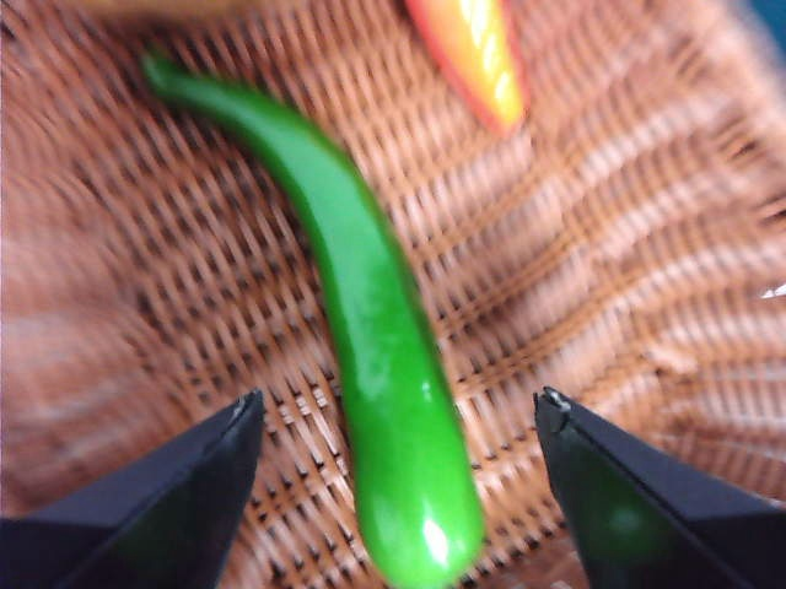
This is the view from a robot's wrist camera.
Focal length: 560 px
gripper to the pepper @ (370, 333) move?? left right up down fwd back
0.008 m to the left, 0.015 m up and 0.010 m forward
